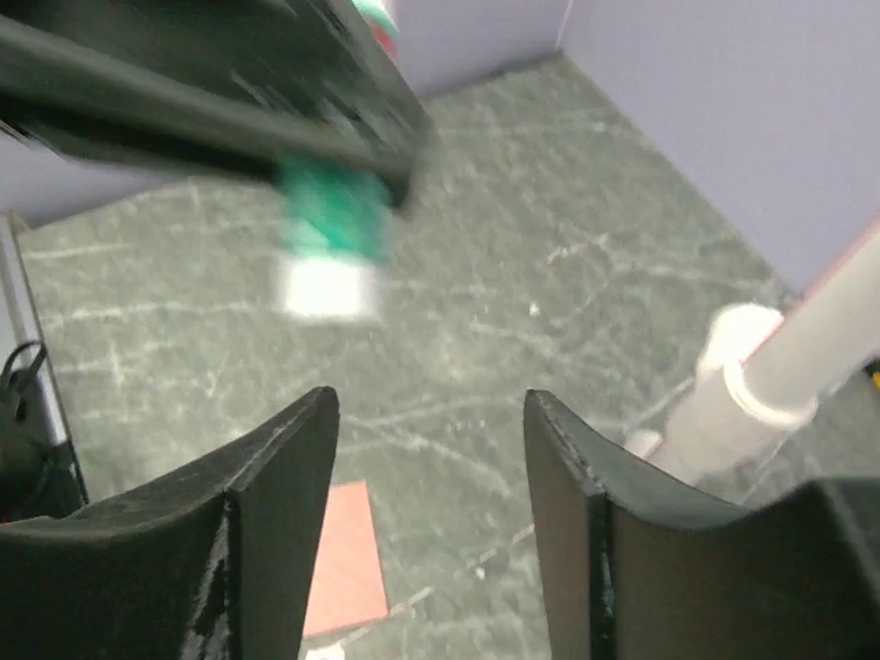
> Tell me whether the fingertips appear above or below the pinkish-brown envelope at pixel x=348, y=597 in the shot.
Above
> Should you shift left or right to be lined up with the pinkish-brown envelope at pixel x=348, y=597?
Left
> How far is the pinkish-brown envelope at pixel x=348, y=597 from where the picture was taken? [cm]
46.6 cm
